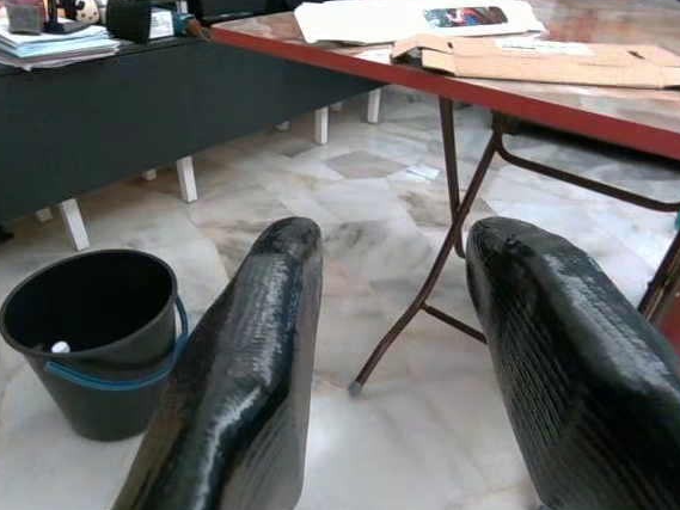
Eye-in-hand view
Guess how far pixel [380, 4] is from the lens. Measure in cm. 60.8 centimeters.
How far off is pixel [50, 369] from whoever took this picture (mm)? 719 millimeters.
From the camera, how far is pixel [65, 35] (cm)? 101.8 centimeters.
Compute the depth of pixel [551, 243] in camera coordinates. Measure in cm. 7.6 centimeters.
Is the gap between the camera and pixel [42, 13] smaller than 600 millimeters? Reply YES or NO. NO.
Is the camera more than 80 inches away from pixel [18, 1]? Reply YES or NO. NO.
